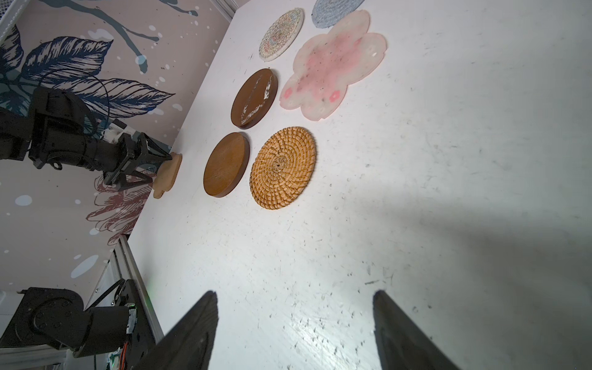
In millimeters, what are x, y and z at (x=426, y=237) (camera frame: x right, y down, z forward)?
(95, 38, 151)

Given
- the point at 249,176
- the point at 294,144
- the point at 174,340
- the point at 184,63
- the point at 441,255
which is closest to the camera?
the point at 174,340

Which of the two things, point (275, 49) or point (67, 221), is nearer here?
point (275, 49)

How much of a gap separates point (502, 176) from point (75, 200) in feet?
2.56

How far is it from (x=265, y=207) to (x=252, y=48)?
1.246 ft

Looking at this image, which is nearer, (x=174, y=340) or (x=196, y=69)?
(x=174, y=340)

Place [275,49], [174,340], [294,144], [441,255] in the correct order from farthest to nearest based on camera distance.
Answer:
[275,49] > [294,144] > [441,255] > [174,340]

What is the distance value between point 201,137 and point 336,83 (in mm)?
339

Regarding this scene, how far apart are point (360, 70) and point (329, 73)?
0.04 metres

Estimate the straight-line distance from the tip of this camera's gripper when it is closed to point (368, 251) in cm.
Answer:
9.9

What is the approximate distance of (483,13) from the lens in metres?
0.18

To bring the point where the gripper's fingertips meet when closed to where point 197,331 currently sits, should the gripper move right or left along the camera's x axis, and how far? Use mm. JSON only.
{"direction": "left", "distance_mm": 35}

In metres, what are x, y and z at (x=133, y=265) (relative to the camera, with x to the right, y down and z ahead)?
(-0.362, 0.174, 0.463)

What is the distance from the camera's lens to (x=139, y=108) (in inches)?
22.53

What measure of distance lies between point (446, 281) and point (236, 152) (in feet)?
0.98

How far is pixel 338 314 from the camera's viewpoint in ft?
0.56

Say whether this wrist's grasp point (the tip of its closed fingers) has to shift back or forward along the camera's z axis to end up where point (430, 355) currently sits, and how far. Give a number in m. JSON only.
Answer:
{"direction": "back", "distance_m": 0.034}

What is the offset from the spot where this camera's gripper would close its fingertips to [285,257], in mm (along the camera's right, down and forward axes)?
(-10, 25, 127)

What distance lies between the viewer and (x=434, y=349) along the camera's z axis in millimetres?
63

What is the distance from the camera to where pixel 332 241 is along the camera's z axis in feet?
0.64

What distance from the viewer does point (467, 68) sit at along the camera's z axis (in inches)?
6.78

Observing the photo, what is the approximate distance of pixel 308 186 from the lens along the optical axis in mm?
234

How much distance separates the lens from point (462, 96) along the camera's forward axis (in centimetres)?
16.8

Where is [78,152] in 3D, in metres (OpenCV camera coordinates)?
(-0.398, -0.050, 0.381)

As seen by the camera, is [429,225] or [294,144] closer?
[429,225]

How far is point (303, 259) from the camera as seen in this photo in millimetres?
207

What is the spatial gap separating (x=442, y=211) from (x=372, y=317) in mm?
89
